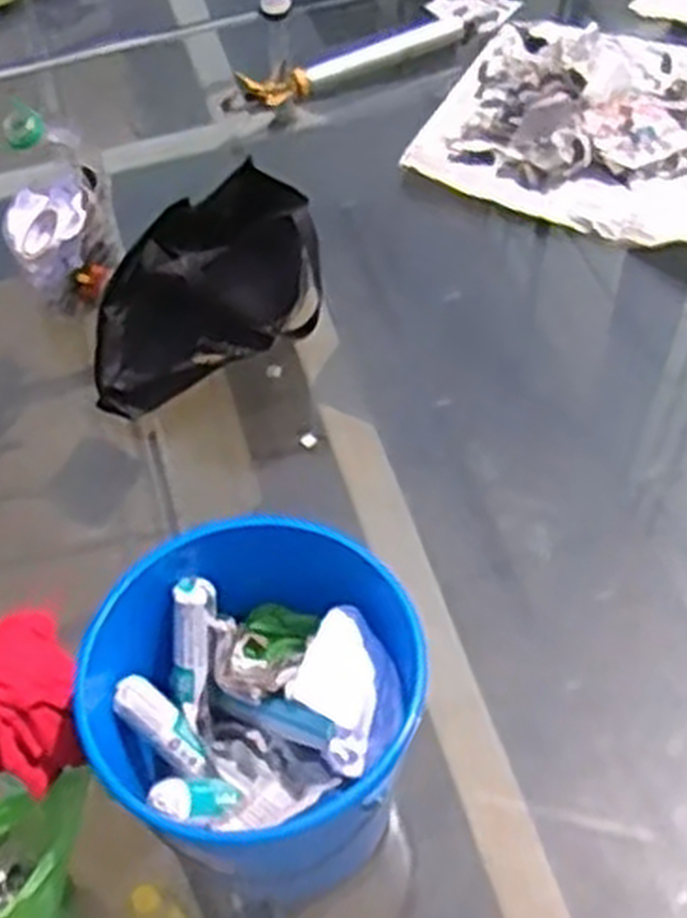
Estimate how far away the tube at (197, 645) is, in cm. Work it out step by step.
Edges: (196, 576), (194, 731)
Physical size ≈ 17.4 cm
Apparent size = √((196 - 194)² + (731 - 576)²) = 155 px
Focal length ≈ 1120 px
Depth = focal length · physical size / apparent size = 1120 · 17.4 / 155 = 125.7 cm
